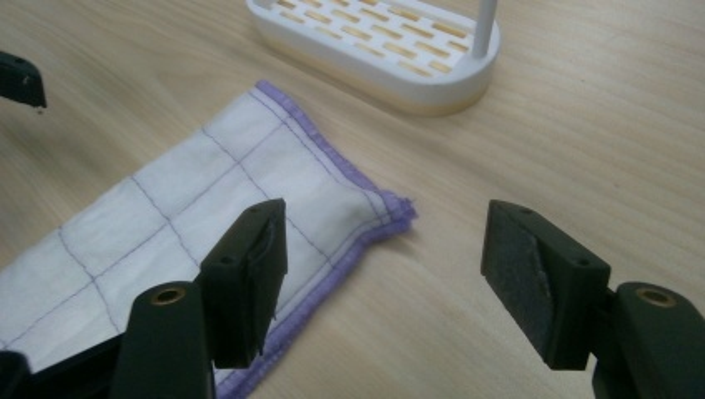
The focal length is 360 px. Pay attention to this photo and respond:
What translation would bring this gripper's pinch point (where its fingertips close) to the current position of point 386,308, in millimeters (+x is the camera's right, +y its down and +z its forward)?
(6, 40, 43)

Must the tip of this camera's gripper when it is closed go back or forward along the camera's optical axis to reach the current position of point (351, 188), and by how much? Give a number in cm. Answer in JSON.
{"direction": "forward", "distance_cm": 6.6}

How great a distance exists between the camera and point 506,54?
211 millimetres

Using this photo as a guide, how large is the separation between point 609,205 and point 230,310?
16.9cm

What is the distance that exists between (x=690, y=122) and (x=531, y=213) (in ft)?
0.505

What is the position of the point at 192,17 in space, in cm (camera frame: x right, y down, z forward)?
(-12.0, -13.7, 27.0)

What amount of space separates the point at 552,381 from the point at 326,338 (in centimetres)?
8.8

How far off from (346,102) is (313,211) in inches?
2.82

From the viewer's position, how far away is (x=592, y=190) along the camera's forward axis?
16.6cm

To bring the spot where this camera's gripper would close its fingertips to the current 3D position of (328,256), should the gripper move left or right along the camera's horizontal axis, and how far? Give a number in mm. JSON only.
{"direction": "left", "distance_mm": 20}

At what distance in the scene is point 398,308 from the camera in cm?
15.4

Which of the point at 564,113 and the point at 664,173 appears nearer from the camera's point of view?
the point at 664,173

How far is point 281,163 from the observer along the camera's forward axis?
7.66 inches

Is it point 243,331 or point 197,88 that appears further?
point 197,88

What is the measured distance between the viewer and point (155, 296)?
0.066m

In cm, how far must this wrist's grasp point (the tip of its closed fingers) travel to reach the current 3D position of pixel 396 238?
5.9

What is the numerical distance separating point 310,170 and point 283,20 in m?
0.098

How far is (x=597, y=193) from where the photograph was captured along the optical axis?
165 millimetres

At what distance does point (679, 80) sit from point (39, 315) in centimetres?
34.5

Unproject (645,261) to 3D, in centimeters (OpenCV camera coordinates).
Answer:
(12.2, 2.6, 14.9)

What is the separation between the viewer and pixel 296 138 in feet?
0.648

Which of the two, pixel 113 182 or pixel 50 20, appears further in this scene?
pixel 50 20

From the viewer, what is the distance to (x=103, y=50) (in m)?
0.266

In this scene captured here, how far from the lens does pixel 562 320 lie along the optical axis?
0.229 ft

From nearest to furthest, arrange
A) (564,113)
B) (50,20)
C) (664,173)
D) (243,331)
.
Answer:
(243,331)
(664,173)
(564,113)
(50,20)

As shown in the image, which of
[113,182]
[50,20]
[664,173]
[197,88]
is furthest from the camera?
[50,20]

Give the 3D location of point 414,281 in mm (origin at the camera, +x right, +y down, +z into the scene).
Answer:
(28, 36, 159)
